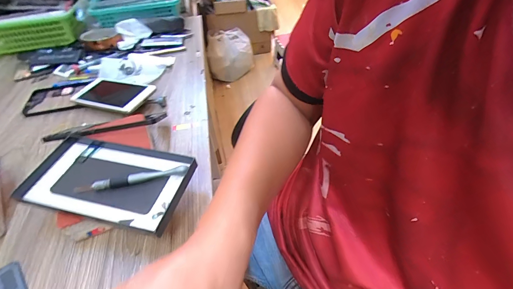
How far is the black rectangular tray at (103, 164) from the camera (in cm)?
34.1
